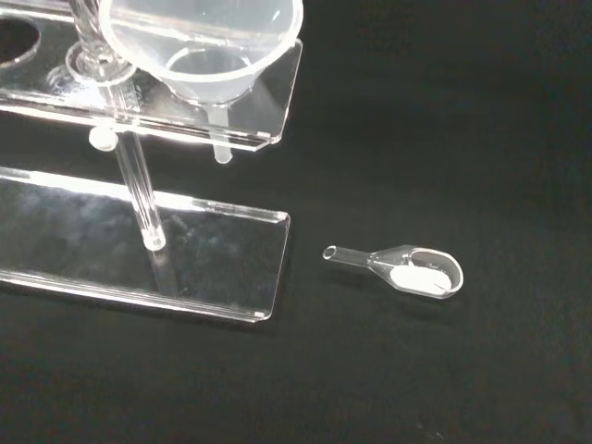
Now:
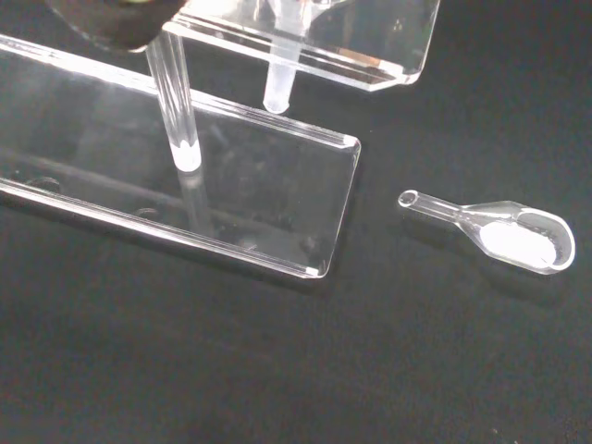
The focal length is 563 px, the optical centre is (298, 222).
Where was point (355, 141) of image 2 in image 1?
[286, 215]
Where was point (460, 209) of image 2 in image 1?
[369, 256]
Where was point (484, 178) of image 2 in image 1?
[389, 233]
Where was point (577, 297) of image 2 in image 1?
[473, 314]
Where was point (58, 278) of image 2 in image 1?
[55, 343]
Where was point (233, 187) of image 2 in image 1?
[192, 259]
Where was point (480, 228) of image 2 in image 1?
[390, 269]
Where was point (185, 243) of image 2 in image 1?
[156, 306]
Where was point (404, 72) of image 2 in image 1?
[271, 136]
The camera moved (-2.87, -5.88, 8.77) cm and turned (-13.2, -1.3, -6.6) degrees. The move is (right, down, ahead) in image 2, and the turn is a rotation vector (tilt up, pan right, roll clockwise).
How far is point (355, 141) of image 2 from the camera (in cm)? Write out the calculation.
Same point in image 1: (286, 215)
Lens distortion: small
With the camera's turn undone = (286, 215) rotated by (13.2, 1.3, 6.6) degrees = (307, 82)
Parallax in y = 82 - 141 = -59 px
Pixels from centre = 82 - 222 = -140 px
Depth = (focal length × move down - pixels from centre × move ahead) / parallax = (563 × (-5.88) - (-140) × 8.77) / (-59) = (-3310.44 - (-1227.8)) / (-59) = -2082.64 / (-59) = 35.3 cm
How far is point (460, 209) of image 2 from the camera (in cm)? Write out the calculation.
Same point in image 1: (369, 256)
Lens distortion: small
With the camera's turn undone = (369, 256) rotated by (13.2, 1.3, 6.6) degrees = (386, 134)
Parallax in y = 134 - 209 = -75 px
Pixels from centre = 134 - 222 = -88 px
Depth = (focal length × move down - pixels from centre × move ahead) / parallax = (563 × (-5.88) - (-88) × 8.77) / (-75) = (-3310.44 - (-771.76)) / (-75) = -2538.68 / (-75) = 33.8 cm
